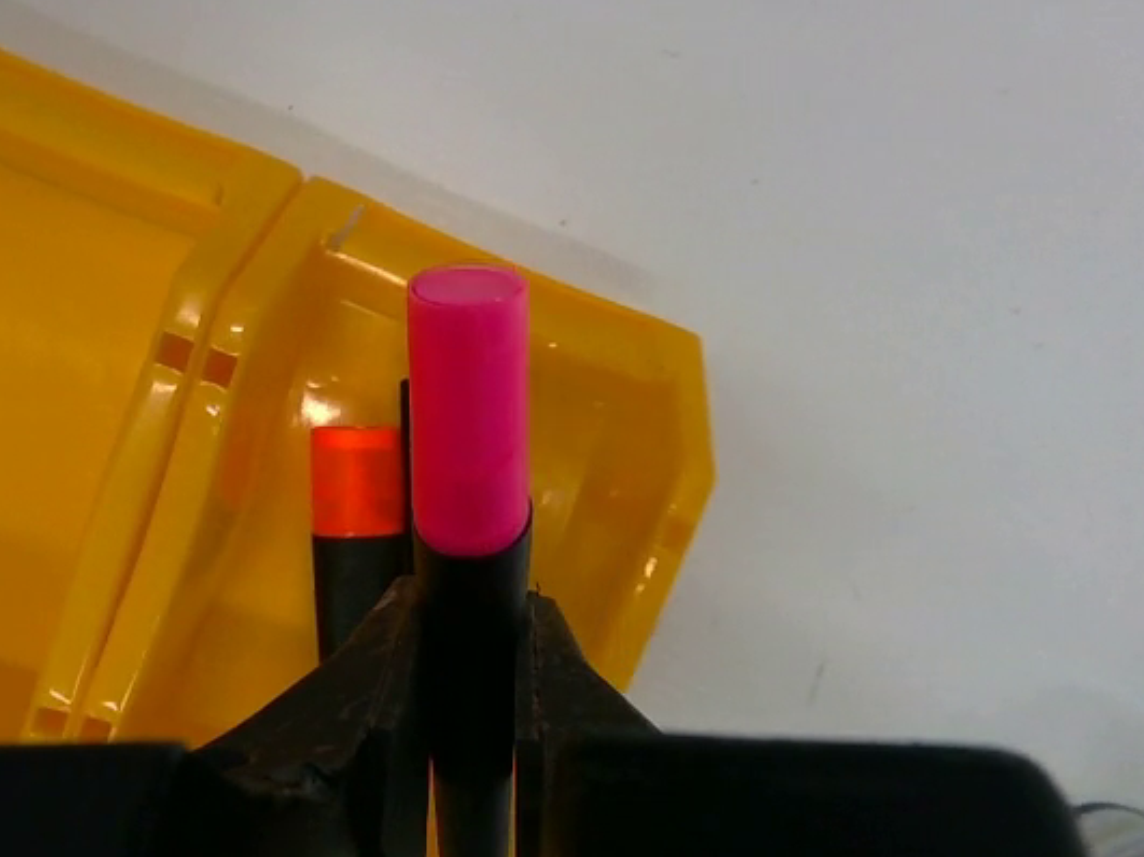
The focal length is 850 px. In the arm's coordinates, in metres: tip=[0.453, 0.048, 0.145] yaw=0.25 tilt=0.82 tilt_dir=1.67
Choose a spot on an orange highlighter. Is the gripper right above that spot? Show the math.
Orange highlighter: pixel (356, 515)
Spot straight below the gripper: (478, 606)
Error right in the image ≈ -0.024 m
Error up in the image ≈ 0.006 m
Image right, in the arm's axes = (cos(yaw), sin(yaw)) = (cos(0.25), sin(0.25)) = (0.969, 0.247)
Image up, in the arm's axes = (-sin(yaw), cos(yaw)) = (-0.247, 0.969)
Move = error right × image right + error up × image up = -0.024 × (0.969, 0.247) + 0.006 × (-0.247, 0.969) = (-0.025, 0.000) m
Goal = tip + move = (0.453, 0.048) + (-0.025, 0.000) = (0.428, 0.048) m
Distance to move = √((-0.025)² + 0.000²) = 0.025 m
Lined up (within 0.02 m)? 0.025 ≥ 0.02, so no
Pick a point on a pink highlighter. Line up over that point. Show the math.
Pink highlighter: pixel (466, 418)
Spot straight below the gripper: (478, 606)
Error right in the image ≈ -0.007 m
Error up in the image ≈ 0.031 m
Image right, in the arm's axes = (cos(yaw), sin(yaw)) = (cos(0.25), sin(0.25)) = (0.969, 0.247)
Image up, in the arm's axes = (-sin(yaw), cos(yaw)) = (-0.247, 0.969)
Move = error right × image right + error up × image up = -0.007 × (0.969, 0.247) + 0.031 × (-0.247, 0.969) = (-0.014, 0.028) m
Goal = tip + move = (0.453, 0.048) + (-0.014, 0.028) = (0.439, 0.076) m
Distance to move = √((-0.014)² + 0.028²) = 0.031 m
Lined up before moving (within 0.02 m)? 0.031 ≥ 0.02, so no
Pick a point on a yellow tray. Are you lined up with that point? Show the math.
Yellow tray: pixel (20, 270)
Spot straight below the gripper: (478, 606)
Error right in the image ≈ -0.121 m
Error up in the image ≈ 0.078 m
Image right, in the arm's axes = (cos(yaw), sin(yaw)) = (cos(0.25), sin(0.25)) = (0.969, 0.247)
Image up, in the arm's axes = (-sin(yaw), cos(yaw)) = (-0.247, 0.969)
Move = error right × image right + error up × image up = -0.121 × (0.969, 0.247) + 0.078 × (-0.247, 0.969) = (-0.137, 0.046) m
Goal = tip + move = (0.453, 0.048) + (-0.137, 0.046) = (0.316, 0.094) m
Distance to move = √((-0.137)² + 0.046²) = 0.145 m
Lined up (within 0.02 m)? 0.145 ≥ 0.02, so no
